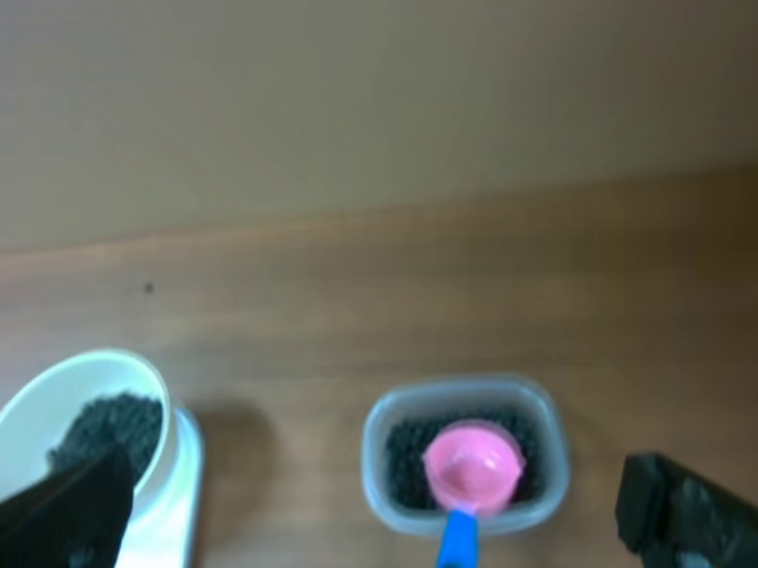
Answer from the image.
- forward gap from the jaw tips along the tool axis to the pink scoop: 27.4 centimeters
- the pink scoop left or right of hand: Right
